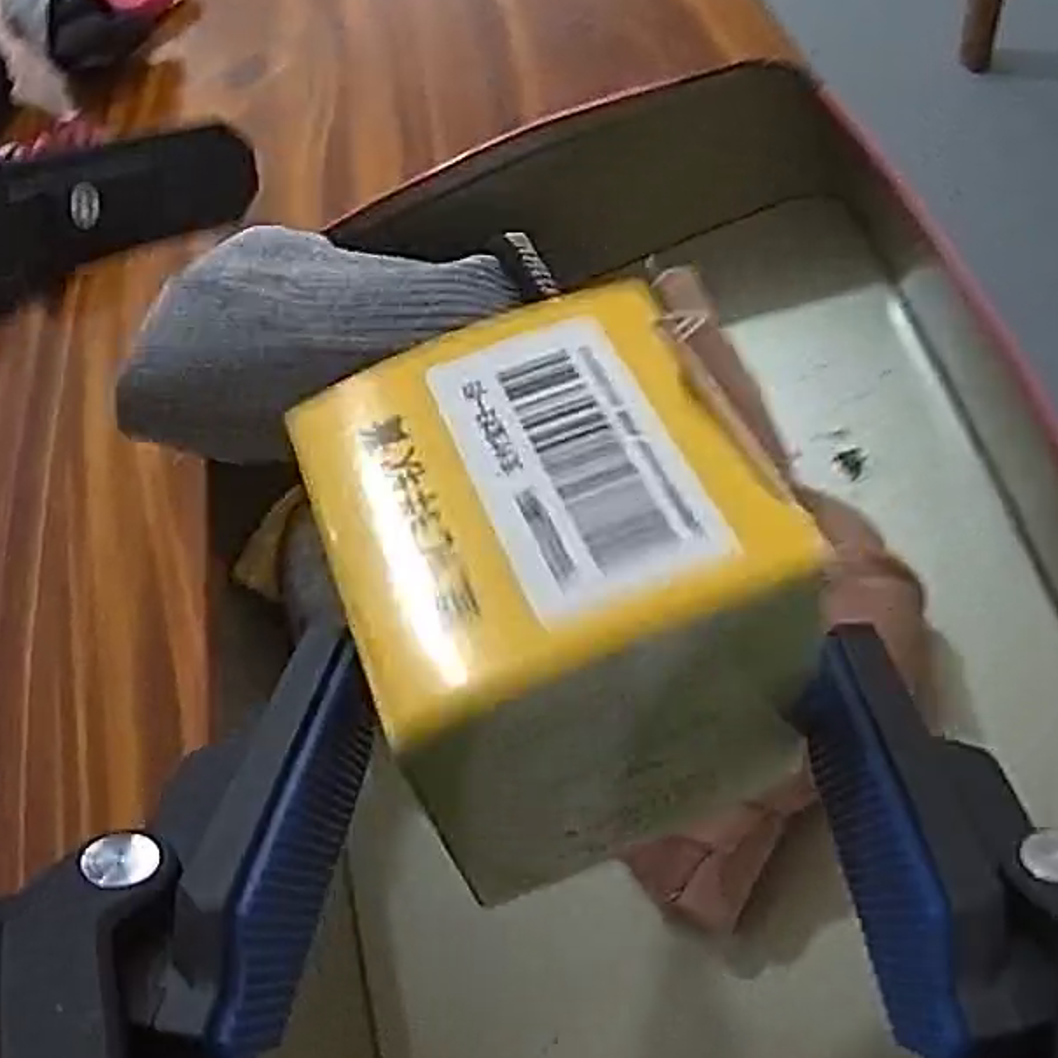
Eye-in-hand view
(1) in this photo, which way does the grey sock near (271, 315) have to slide to end up at the yellow box near (583, 591): right or left?
Solution: right
(2) When the yellow box near (583, 591) is moved over to the grey sock, does it end up farther from the camera or closer to it?
Solution: farther
(3) Is the yellow box near (583, 591) too wide relative to a 17 mm gripper opening? Answer yes or no.
Solution: yes
(4) To get to the yellow box near (583, 591), does the grey sock need to travel up or down in the frame?
Solution: down
